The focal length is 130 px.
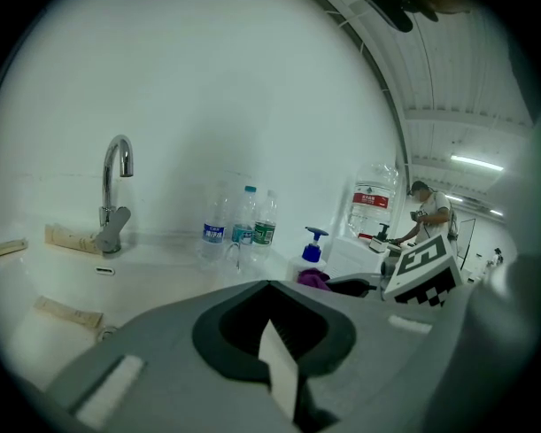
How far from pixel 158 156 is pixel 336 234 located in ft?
3.255

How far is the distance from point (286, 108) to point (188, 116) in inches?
14.26

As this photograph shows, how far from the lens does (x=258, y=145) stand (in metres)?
0.418

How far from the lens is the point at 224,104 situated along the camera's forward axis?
321 millimetres

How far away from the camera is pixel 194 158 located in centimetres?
32.4

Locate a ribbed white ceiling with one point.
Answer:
(443, 83)

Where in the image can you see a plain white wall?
(212, 83)

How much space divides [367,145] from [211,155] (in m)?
1.205

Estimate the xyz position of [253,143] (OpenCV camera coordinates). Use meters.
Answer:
(-0.055, -0.242, 0.408)

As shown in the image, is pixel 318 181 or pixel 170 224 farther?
pixel 318 181

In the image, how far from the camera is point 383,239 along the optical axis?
0.541 m

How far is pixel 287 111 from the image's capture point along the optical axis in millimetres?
442

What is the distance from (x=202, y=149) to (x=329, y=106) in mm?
698

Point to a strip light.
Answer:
(477,162)

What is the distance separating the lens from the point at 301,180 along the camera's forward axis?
562 mm

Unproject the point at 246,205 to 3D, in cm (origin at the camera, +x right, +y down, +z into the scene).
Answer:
(-6.6, -2.9, 36.2)

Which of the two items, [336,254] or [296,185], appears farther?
[336,254]

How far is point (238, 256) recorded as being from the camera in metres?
0.317

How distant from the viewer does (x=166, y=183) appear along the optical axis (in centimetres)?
29.8

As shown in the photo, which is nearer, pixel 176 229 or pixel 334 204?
pixel 176 229
